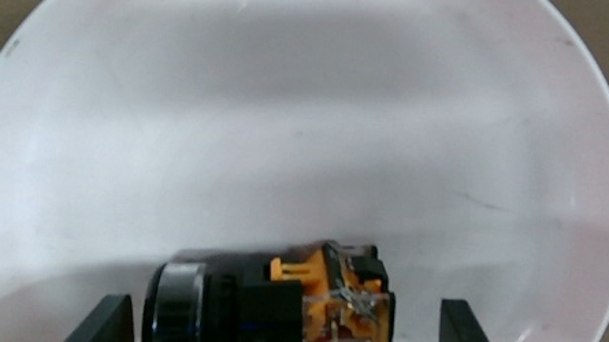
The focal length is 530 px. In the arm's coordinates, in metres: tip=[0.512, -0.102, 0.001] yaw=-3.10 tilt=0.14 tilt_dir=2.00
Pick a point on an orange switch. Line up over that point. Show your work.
Orange switch: pixel (275, 338)
Where the gripper would land: (291, 312)
Error right in the image ≈ -0.004 m
Error up in the image ≈ 0.007 m (as if seen from straight overhead; perspective puts the point's pixel below the landing spot)
Image right, in the arm's axes = (cos(yaw), sin(yaw)) = (cos(-3.10), sin(-3.10)) = (-0.999, -0.042)
Image up, in the arm's axes = (-sin(yaw), cos(yaw)) = (0.042, -0.999)
Move = error right * image right + error up * image up = -0.004 * (-0.999, -0.042) + 0.007 * (0.042, -0.999) = (0.004, -0.007) m
New position = tip + move = (0.512, -0.102) + (0.004, -0.007) = (0.516, -0.109) m
Length of the move = sqrt(0.004^2 + (-0.007)^2) = 0.008 m
Lined up already (within 0.02 m)? 0.008 < 0.02, so yes
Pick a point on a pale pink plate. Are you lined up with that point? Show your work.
Pale pink plate: pixel (297, 92)
Where the gripper would land: (291, 312)
Error right in the image ≈ 0.004 m
Error up in the image ≈ 0.069 m
Image right, in the arm's axes = (cos(yaw), sin(yaw)) = (cos(-3.10), sin(-3.10)) = (-0.999, -0.042)
Image up, in the arm's axes = (-sin(yaw), cos(yaw)) = (0.042, -0.999)
Move = error right * image right + error up * image up = 0.004 * (-0.999, -0.042) + 0.069 * (0.042, -0.999) = (-0.001, -0.069) m
New position = tip + move = (0.512, -0.102) + (-0.001, -0.069) = (0.511, -0.171) m
Length of the move = sqrt((-0.001)^2 + (-0.069)^2) = 0.069 m
Lined up (within 0.02 m)? 0.069 >= 0.02, so no
